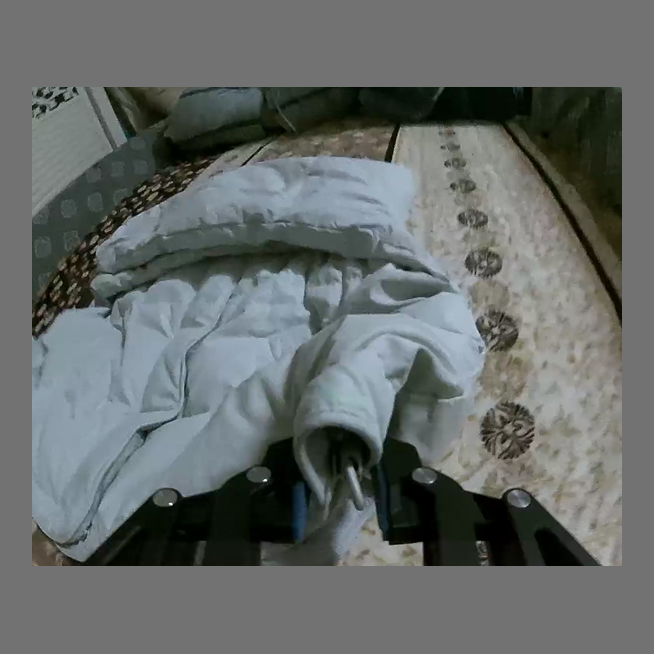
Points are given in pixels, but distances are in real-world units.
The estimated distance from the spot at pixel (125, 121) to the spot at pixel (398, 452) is 199.9 centimeters.
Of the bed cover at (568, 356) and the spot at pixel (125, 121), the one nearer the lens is the bed cover at (568, 356).
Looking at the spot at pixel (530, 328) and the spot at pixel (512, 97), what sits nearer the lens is the spot at pixel (530, 328).
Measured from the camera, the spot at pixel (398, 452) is 9.2 centimeters away.
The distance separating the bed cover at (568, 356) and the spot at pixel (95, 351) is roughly 50.0 centimeters.
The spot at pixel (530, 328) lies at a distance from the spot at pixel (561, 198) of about 29.1 centimeters.
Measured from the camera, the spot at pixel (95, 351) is 29.3 centimeters away.
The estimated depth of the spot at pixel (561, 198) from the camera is 36.3 centimeters.
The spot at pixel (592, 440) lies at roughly 17.1 centimeters from the camera.
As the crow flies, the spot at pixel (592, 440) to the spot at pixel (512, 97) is 86.9 centimeters.
